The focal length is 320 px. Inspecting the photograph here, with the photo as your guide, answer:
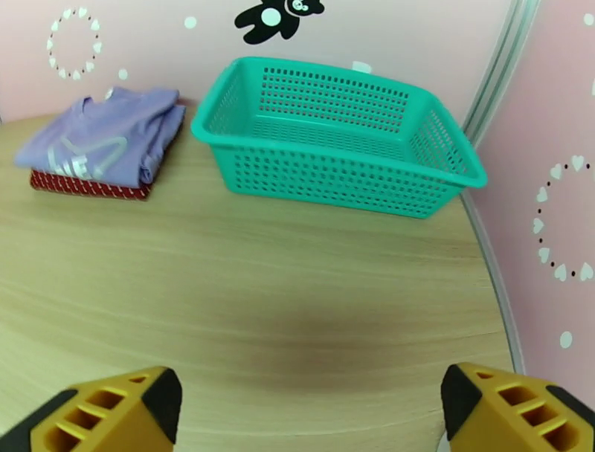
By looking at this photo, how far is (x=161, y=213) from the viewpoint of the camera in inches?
13.69

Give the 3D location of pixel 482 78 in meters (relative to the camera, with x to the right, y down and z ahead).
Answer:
(0.333, -0.295, 0.458)

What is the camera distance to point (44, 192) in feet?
1.090

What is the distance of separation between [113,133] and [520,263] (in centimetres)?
61.6

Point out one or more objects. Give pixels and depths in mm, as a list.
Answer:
- folded dark red dotted cloth (82, 185): 327 mm

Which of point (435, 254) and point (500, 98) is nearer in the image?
point (435, 254)

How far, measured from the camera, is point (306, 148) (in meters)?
0.290

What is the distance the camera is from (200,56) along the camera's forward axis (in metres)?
0.452

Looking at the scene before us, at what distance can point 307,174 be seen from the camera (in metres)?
0.333

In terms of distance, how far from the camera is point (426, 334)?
0.991 ft

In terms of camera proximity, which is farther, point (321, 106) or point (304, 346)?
point (321, 106)

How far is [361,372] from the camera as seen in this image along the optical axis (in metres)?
0.268

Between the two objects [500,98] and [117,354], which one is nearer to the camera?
[117,354]

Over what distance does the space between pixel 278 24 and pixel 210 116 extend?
23.6 cm

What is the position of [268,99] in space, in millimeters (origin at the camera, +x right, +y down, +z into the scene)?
(-61, -223, 483)

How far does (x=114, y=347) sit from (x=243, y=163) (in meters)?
0.231

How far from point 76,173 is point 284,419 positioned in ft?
1.210

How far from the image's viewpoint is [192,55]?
17.70 inches
